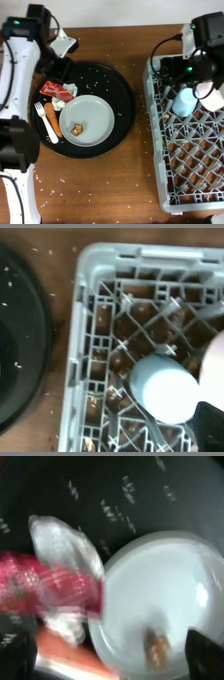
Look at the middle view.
### how far forward along the approach axis is the light blue cup at column 164, row 389 relative to the finger tips
0.103 meters

### How far left or right should I steer the arm to line up with the light blue cup at column 164, row 389?
Right 0.076 meters

